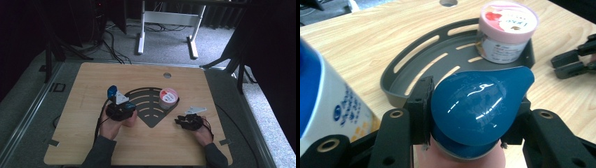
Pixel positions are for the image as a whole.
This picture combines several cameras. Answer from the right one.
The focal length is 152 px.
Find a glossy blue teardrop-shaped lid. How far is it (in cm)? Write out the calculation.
Location: (478, 105)
Endpoints: (432, 111), (519, 104)
Span in the image = sqrt((519 - 432)^2 + (111 - 104)^2) = 87 px
Physical span ≈ 4.5 cm
Depth = focal length * physical span / span in the image = 152 * 4.5 / 87 = 7.9 cm
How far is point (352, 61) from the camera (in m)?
0.283
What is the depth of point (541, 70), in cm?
28.1
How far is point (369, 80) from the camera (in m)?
0.259
